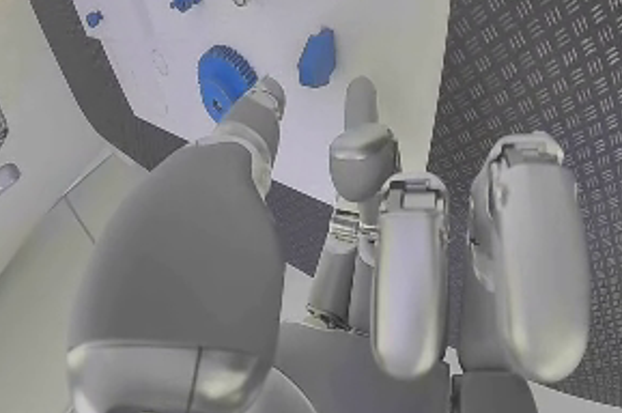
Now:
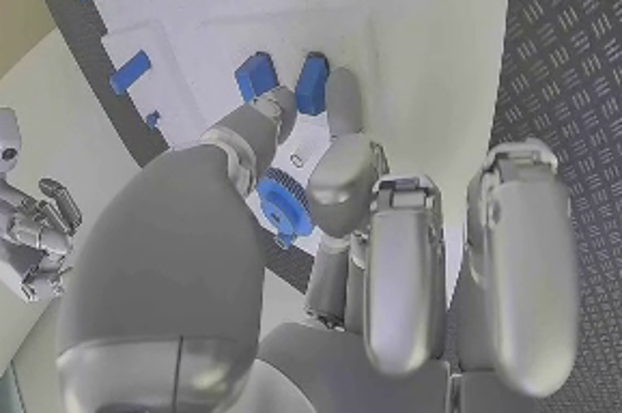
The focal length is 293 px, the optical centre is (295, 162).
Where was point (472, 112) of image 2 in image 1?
out of view
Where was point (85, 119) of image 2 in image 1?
[39, 82]
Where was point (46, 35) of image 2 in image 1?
out of view
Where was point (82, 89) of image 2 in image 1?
[39, 50]
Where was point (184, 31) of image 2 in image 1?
out of view
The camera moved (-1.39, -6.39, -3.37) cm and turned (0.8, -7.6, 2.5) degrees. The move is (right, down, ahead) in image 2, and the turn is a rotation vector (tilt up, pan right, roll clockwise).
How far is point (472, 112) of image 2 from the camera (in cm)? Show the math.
Same point in image 1: out of view, so can't triangulate
Depth by eye ~ 10.1 cm
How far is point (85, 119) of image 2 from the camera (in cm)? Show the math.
Same point in image 1: (39, 82)
Lens distortion: too large to triangulate
Depth by eye ~ 125.7 cm
